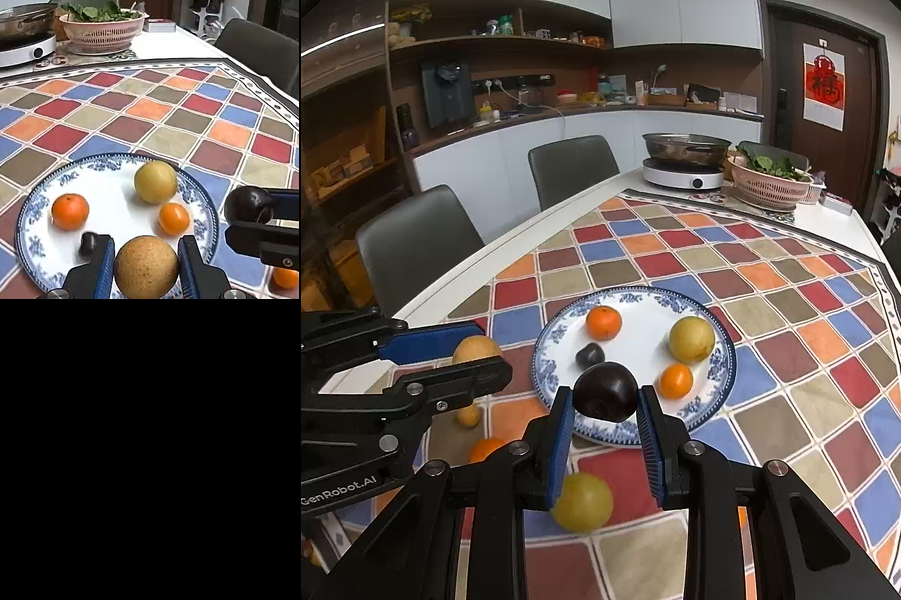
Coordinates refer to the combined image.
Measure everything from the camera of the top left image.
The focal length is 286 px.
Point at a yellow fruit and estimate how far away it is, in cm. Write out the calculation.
Position in the image: (155, 182)
Edges: (155, 160), (155, 205)
Size in pixels = 205 − 160 = 45 px
True size ≈ 4.9 cm
Distance = focal length × true size / size in pixels = 286 × 4.9 / 45 = 31.1 cm
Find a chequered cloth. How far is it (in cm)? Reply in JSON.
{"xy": [102, 115], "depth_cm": 48.5}
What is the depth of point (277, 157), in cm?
41.9
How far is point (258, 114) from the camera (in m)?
0.53
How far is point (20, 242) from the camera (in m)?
0.27
